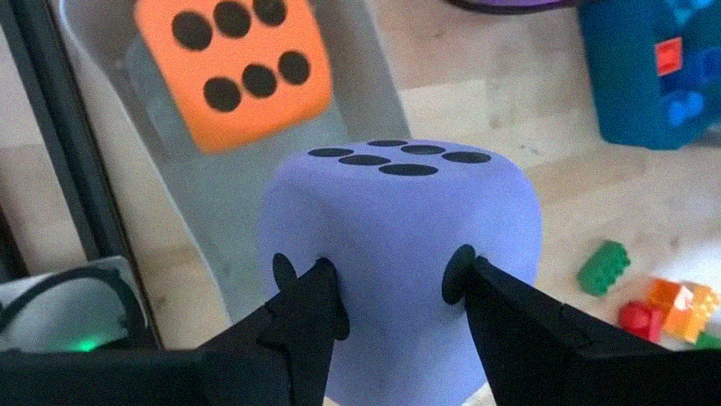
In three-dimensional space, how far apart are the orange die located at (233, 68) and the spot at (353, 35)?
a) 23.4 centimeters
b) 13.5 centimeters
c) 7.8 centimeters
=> b
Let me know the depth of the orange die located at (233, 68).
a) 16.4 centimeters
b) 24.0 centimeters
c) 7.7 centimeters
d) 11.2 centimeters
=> a
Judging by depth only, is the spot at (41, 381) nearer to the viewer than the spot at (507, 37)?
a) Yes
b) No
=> a
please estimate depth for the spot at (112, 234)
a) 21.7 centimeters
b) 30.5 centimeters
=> a
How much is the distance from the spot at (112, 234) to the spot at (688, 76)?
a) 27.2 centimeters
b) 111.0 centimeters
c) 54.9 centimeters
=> c
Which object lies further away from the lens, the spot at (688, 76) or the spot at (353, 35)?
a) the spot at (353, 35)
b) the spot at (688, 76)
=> b
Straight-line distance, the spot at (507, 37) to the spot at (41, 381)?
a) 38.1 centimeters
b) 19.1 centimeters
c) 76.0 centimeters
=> a
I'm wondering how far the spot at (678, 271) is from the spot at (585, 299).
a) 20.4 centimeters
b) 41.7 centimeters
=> a
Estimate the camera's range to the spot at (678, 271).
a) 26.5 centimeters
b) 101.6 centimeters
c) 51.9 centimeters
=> c
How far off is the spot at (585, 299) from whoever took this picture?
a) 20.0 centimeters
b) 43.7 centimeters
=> b
